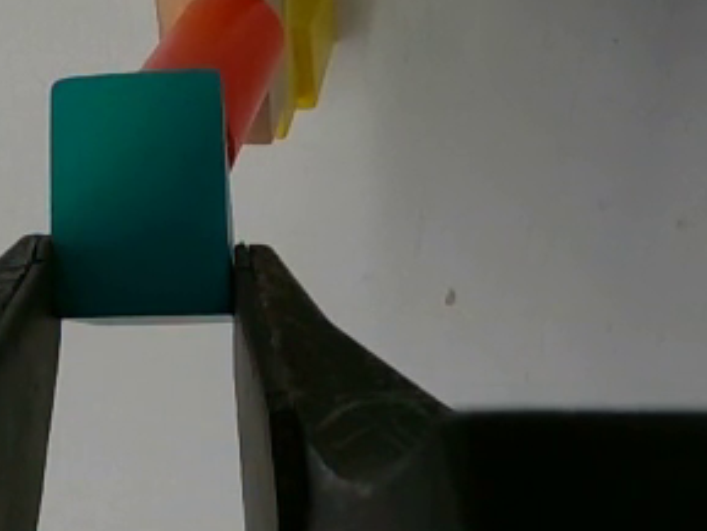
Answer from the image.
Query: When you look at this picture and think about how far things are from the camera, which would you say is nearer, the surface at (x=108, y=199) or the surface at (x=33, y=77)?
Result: Going with the surface at (x=108, y=199).
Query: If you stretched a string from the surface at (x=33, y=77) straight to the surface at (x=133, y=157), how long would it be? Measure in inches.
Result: The distance is about 8.3 inches.
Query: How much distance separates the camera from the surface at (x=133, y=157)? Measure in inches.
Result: The surface at (x=133, y=157) sits about 5.4 inches away.
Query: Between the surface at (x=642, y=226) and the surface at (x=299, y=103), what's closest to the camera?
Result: The closer one is the surface at (x=299, y=103).
